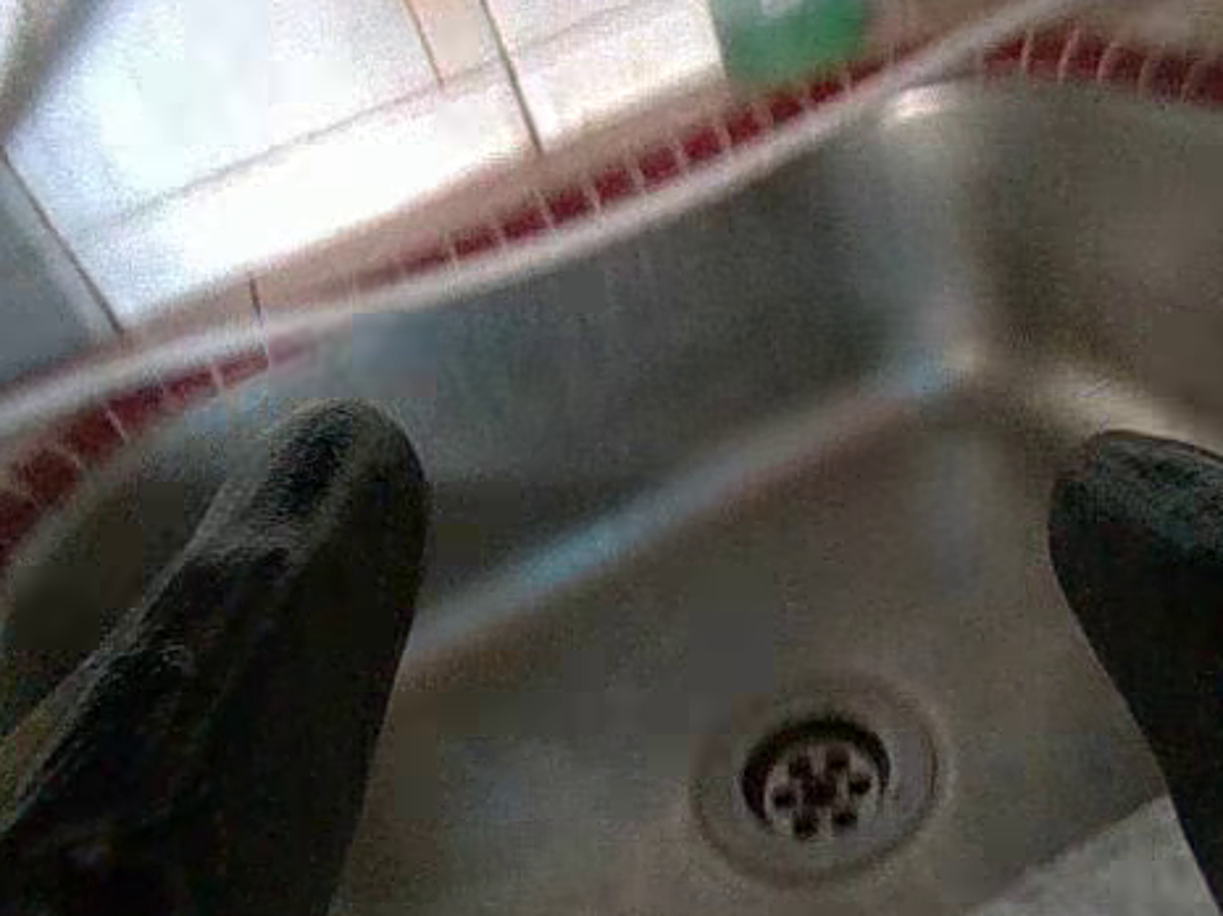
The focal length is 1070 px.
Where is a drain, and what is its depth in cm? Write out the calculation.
Location: (814, 788)
Edge pixels: (713, 836), (924, 730)
Span in pixels = √((924 - 713)² + (836 - 730)²) = 236 px
Physical span ≈ 7.9 cm
Distance from the camera = focal length · physical span / span in pixels = 1070 · 7.9 / 236 = 35.8 cm
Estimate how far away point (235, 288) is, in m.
0.421
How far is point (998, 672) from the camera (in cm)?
36.5
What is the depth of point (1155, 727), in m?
0.087
